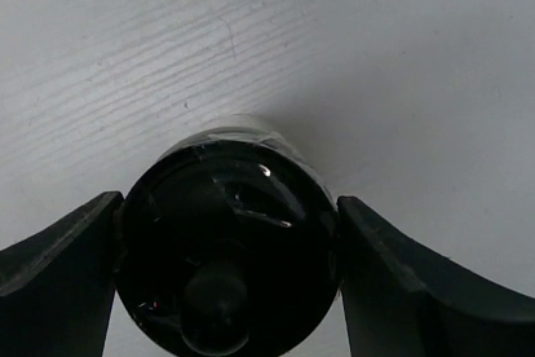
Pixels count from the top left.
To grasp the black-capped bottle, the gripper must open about 5.8 cm.
